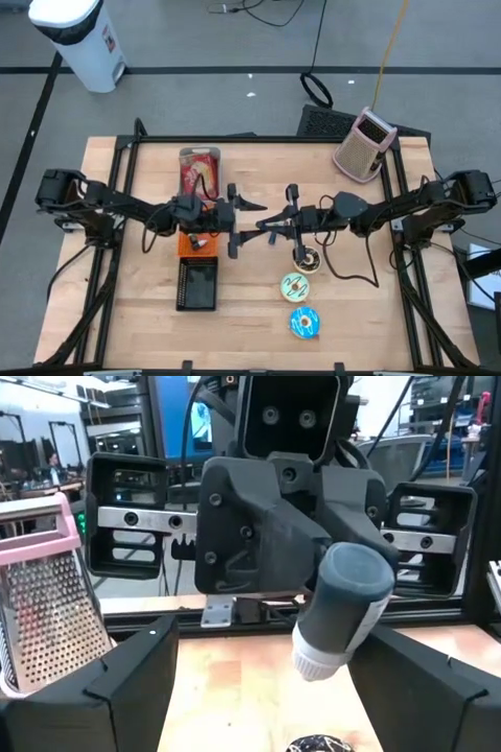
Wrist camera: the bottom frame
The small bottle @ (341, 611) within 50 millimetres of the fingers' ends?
yes

